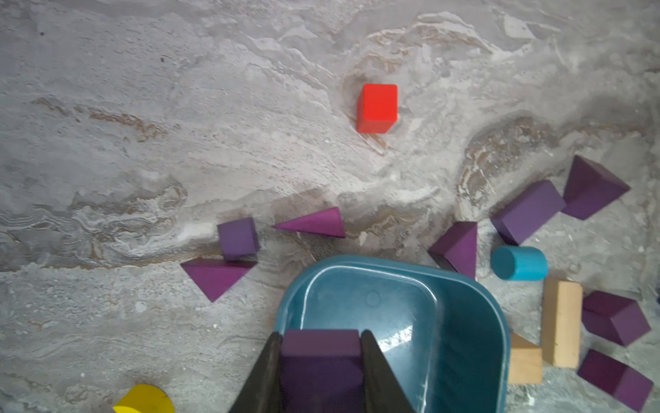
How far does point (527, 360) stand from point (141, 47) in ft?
1.415

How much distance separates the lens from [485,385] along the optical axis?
0.569 ft

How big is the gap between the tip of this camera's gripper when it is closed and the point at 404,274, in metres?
0.141

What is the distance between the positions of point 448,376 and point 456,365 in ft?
0.048

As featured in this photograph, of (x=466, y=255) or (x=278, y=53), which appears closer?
(x=466, y=255)

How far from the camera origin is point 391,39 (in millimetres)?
224

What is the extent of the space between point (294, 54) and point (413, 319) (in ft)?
0.856

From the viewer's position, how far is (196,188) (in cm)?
21.5

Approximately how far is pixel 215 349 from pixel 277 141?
7.40 inches

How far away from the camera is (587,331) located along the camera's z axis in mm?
228

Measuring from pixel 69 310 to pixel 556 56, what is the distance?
0.516 m

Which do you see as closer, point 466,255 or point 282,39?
point 466,255

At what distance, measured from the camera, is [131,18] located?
215mm

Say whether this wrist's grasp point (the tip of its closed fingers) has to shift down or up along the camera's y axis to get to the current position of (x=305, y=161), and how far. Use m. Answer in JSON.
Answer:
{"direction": "up", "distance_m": 0.094}

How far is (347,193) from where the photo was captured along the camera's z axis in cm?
22.0

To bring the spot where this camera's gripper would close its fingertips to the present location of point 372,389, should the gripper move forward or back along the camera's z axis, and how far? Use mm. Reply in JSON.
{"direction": "back", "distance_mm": 25}

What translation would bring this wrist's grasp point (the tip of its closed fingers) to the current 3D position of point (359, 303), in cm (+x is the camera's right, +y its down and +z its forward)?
(3.2, 3.0, 12.0)

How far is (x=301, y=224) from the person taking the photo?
190mm

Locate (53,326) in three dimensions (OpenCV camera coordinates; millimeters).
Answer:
(-244, 97, 207)

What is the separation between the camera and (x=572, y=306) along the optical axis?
0.214 metres

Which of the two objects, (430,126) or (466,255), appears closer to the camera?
(466,255)

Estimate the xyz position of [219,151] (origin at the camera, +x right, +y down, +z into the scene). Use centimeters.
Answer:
(-9.8, -5.1, 21.6)

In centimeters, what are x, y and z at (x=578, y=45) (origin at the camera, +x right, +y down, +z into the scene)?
(25.5, -15.5, 23.2)

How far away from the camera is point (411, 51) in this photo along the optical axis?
0.225 metres

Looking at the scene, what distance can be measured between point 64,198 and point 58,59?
0.119m
